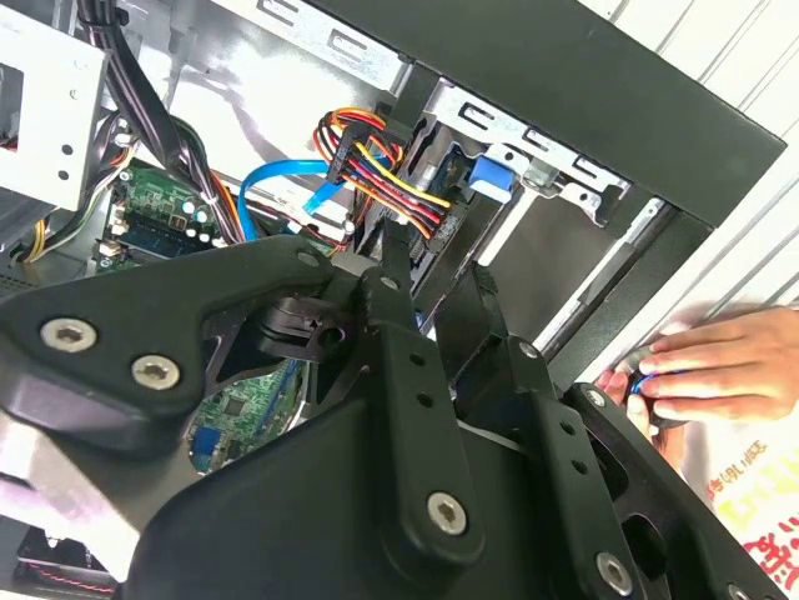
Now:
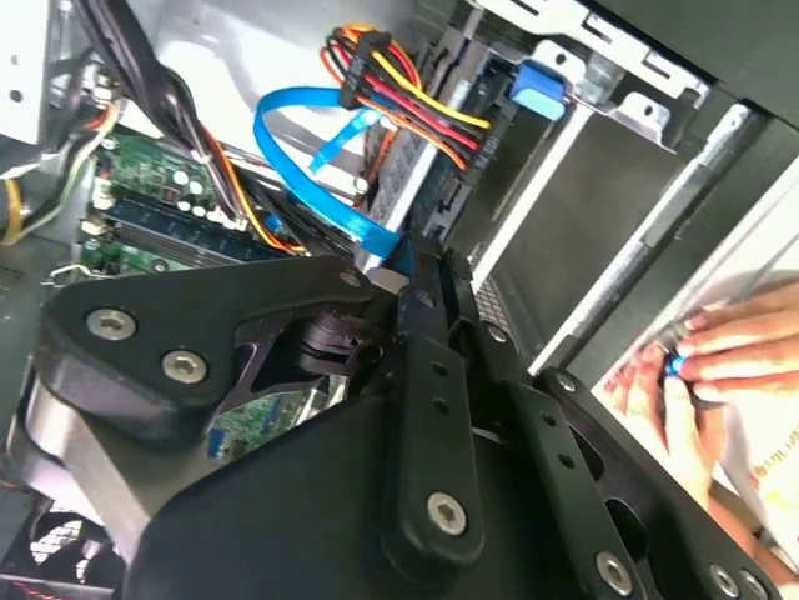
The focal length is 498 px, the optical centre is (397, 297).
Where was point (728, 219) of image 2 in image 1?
[648, 287]
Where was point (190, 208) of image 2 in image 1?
[196, 234]
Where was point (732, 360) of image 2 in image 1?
[687, 382]
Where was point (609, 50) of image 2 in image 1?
[546, 156]
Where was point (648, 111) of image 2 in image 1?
[583, 197]
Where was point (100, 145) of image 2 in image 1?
[118, 177]
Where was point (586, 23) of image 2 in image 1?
[526, 136]
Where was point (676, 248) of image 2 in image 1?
[607, 307]
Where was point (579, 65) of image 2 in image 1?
[525, 161]
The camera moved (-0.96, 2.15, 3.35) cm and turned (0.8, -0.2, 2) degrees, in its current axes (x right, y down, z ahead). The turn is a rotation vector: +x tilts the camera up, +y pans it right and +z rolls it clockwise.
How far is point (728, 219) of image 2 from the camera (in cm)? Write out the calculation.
Same point in image 1: (648, 287)
Lens distortion: small
Without the rotation = (648, 287) rotated by (-0.8, 0.2, -2) degrees = (650, 285)
Disparity in x = 650 - 728 = -78 px
Pixels from centre = 650 - 397 = 253 px
Depth = (focal length * move right - pixels from centre * move ahead) / disparity = (498 * (-0.96) - 253 * 3.35) / (-78) = (-478.08 - 847.55) / (-78) = -1325.63 / (-78) = 17.0 cm
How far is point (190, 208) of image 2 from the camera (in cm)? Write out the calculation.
Same point in image 1: (196, 234)
Lens distortion: small
Without the rotation = (196, 234) rotated by (-0.8, 0.2, -2) degrees = (196, 248)
Disparity in y = 248 - 208 = 40 px
Pixels from centre = 248 - 297 = -49 px
Depth = (focal length * move down - pixels from centre * move ahead) / disparity = (498 * 2.15 - (-49) * 3.35) / 40 = (1070.7 - (-164.15)) / 40 = 1234.85 / 40 = 30.9 cm
